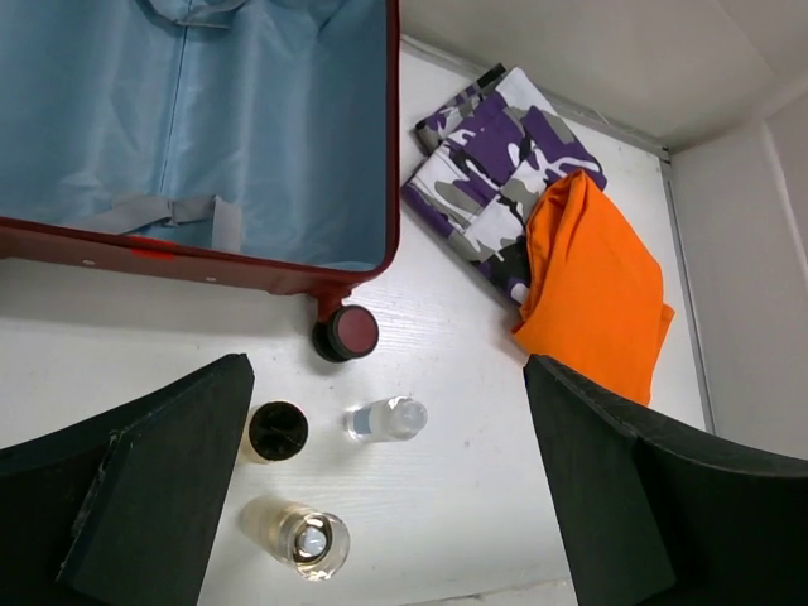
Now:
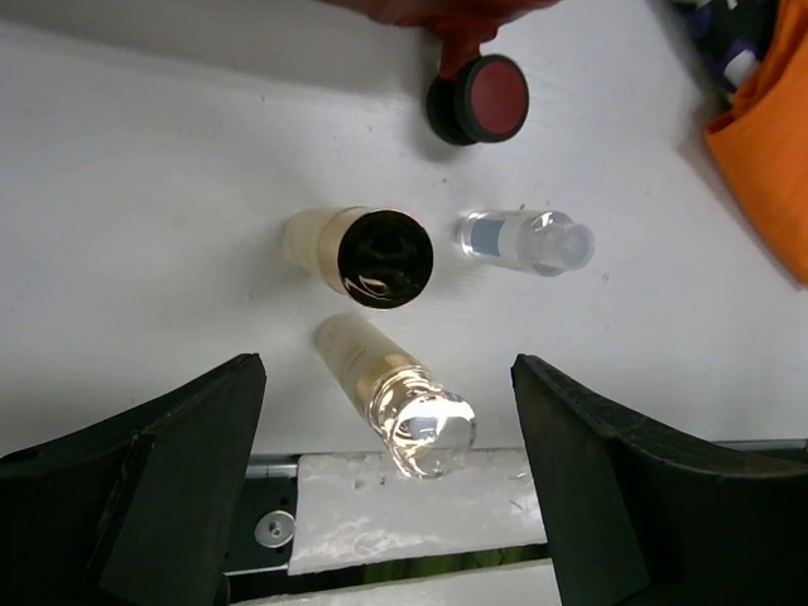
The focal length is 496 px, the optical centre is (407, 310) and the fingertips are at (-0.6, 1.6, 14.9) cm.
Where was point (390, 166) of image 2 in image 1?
[290, 381]
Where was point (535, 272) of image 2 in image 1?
[396, 439]
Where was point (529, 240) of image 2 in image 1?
[387, 417]
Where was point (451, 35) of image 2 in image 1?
[322, 296]
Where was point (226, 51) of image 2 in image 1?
[174, 321]
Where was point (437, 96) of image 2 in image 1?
[317, 333]
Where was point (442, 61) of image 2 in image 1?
[318, 311]
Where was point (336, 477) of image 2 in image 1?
out of view
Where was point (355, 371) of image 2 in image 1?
[267, 525]
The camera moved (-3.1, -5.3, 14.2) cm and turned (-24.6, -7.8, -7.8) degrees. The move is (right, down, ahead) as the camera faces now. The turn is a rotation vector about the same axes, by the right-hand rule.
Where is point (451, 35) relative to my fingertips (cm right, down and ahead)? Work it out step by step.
In image 1: (322, 296)
Lens distortion: small
Corrected for the turn = (322, 296) rotated by (24.6, 7.8, 7.8) degrees = (404, 60)
Parallax in x = 404 − 451 = -47 px
Pixels from centre = 404 − 407 = -3 px
Depth = (focal length × move right − pixels from centre × move ahead) ÷ parallax = (496 × (-3.1) − (-3) × 14.2) ÷ (-47) = (-1537.6 − (-42.6)) ÷ (-47) = -1495 ÷ (-47) = 31.8 cm
Right of the camera = (x − centre x) × depth ÷ focal length = (451 − 407) × 31.8 ÷ 496 = 2.8 cm
Down from the camera = (y − centre y) × depth ÷ focal length = (35 − 310) × 31.8 ÷ 496 = -17.6 cm
From the fingertips = (right, down, depth) − fingertips = (2.8, -17.6, 31.8) − (-0.6, 1.6, 14.9) = (3.4, -19.2, 16.9) cm
Would closing now pinch that exact spot? no
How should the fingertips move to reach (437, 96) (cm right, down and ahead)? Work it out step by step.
In image 1: (317, 333)
Lens distortion: small
Corrected for the turn = (317, 333) rotated by (24.6, 7.8, 7.8) degrees = (395, 103)
Parallax in x = 395 − 437 = -42 px
Pixels from centre = 395 − 407 = -12 px
Depth = (focal length × move right − pixels from centre × move ahead) ÷ parallax = (496 × (-3.1) − (-12) × 14.2) ÷ (-42) = (-1537.6 − (-170.4)) ÷ (-42) = -1367.2 ÷ (-42) = 32.6 cm
Right of the camera = (x − centre x) × depth ÷ focal length = (437 − 407) × 32.6 ÷ 496 = 2.0 cm
Down from the camera = (y − centre y) × depth ÷ focal length = (96 − 310) × 32.6 ÷ 496 = -14.1 cm
From the fingertips = (right, down, depth) − fingertips = (2.0, -14.1, 32.6) − (-0.6, 1.6, 14.9) = (2.6, -15.7, 17.7) cm
Would closing now pinch that exact spot? no
